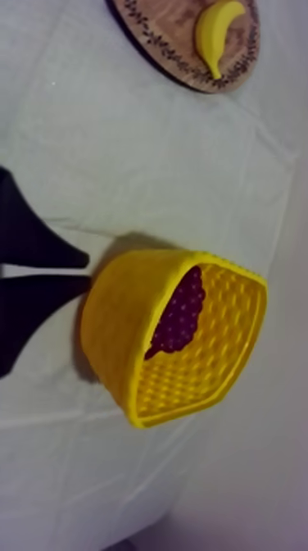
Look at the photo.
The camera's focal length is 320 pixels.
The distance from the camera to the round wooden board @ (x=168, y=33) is 0.277 m.
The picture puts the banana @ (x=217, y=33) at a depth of 0.289 m.
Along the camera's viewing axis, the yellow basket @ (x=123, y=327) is 0.264 m out.
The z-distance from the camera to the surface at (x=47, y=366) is 0.314 m.
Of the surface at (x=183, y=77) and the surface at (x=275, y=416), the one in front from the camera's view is the surface at (x=183, y=77).
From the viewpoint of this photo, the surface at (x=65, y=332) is 0.319 m away.
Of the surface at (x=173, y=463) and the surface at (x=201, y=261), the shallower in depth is the surface at (x=201, y=261).
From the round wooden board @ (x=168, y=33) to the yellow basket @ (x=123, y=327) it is 0.322 m.
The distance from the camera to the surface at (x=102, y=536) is 0.501 m.
